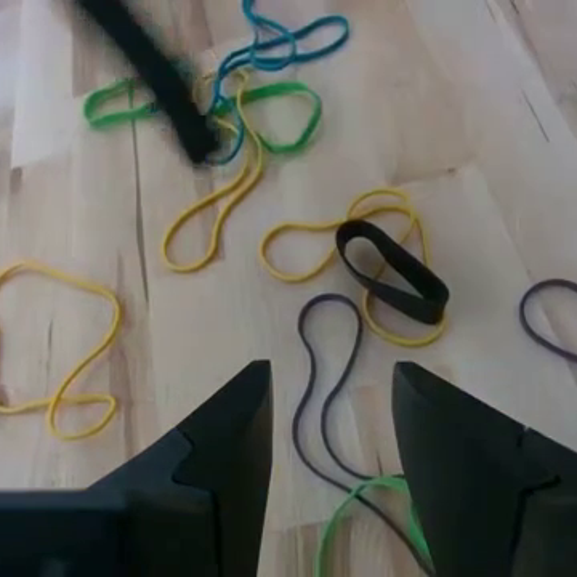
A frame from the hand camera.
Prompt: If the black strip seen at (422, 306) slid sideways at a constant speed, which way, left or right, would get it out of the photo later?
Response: left

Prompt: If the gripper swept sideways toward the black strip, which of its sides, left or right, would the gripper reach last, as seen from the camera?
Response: right

